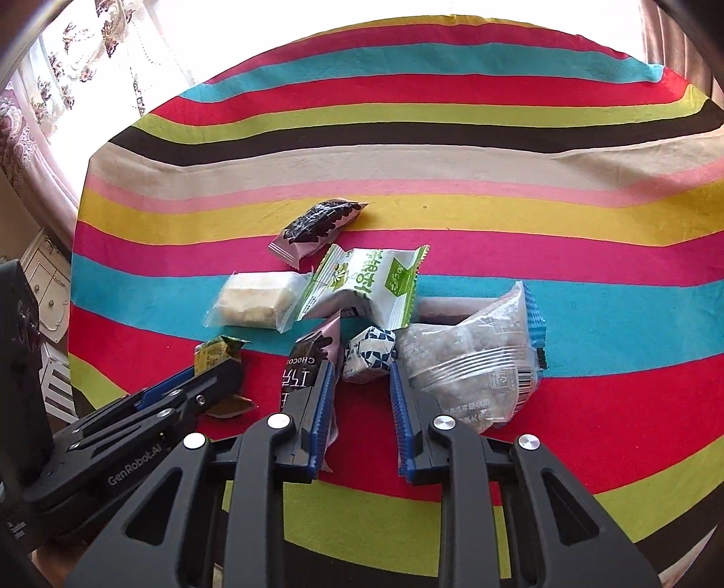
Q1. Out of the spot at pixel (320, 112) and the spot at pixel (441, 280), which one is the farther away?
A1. spot at pixel (320, 112)

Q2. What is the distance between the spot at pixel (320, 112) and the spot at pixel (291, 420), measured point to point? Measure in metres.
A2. 0.368

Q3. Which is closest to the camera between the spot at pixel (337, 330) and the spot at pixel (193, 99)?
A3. spot at pixel (337, 330)

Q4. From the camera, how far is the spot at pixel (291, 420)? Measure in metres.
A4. 0.076

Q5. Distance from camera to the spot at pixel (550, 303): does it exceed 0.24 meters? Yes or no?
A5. No.

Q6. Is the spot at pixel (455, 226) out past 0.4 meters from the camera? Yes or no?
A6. No.

